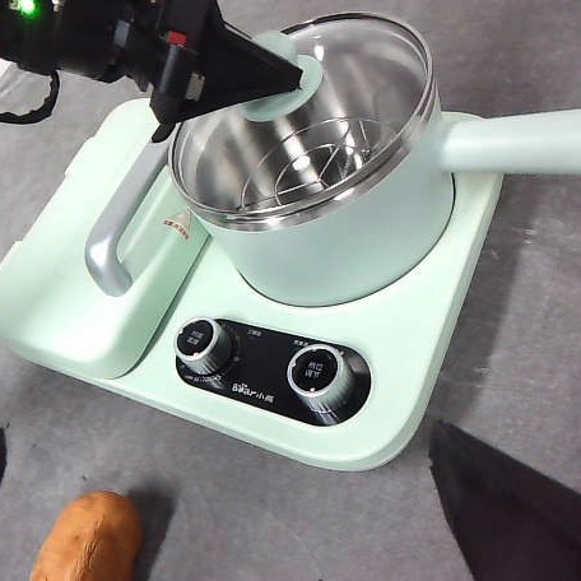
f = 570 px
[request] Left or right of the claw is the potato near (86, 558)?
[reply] left
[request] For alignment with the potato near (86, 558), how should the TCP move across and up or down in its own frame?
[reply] 3.1 in left, then 7.7 in down
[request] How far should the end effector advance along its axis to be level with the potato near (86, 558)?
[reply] 6.5 in
